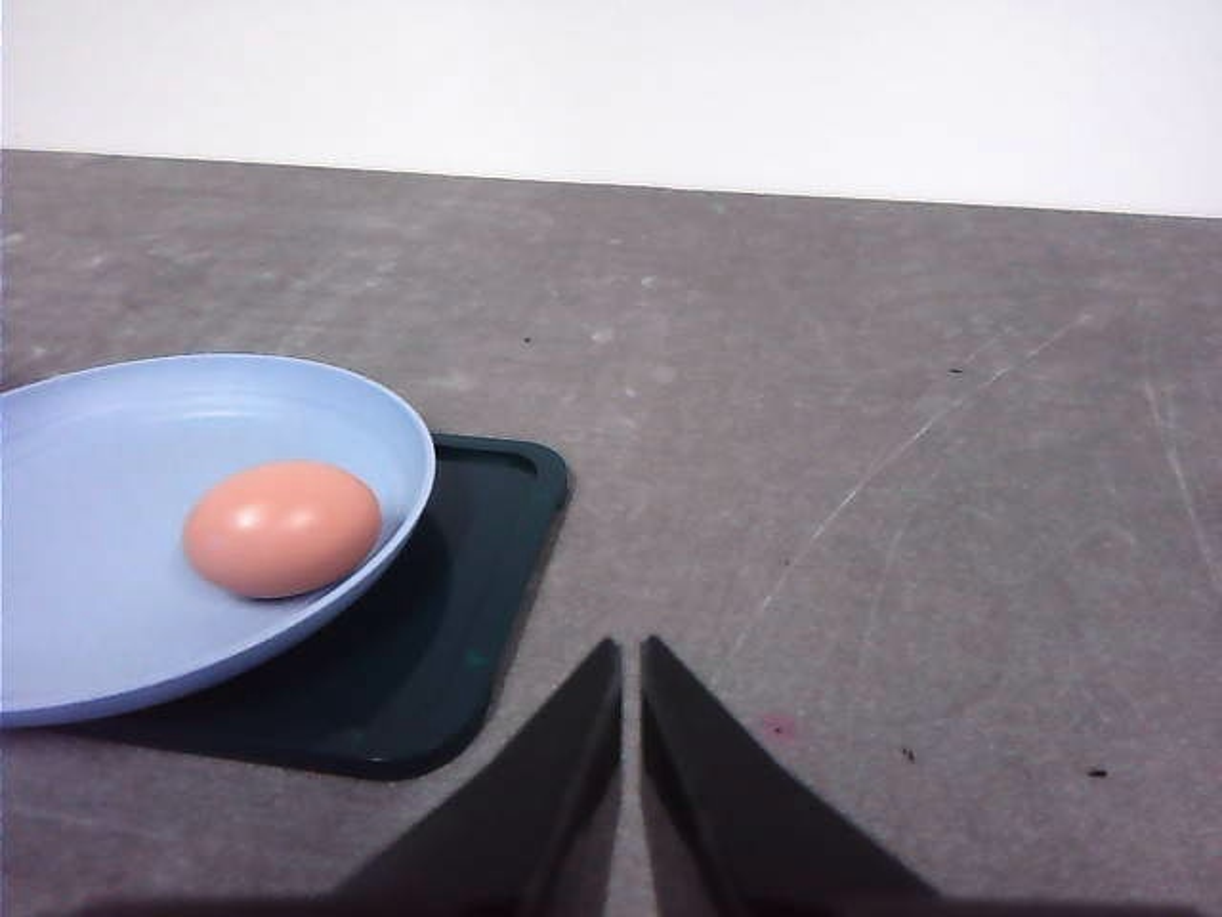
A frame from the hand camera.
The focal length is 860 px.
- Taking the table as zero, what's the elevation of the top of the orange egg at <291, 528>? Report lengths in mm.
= 47
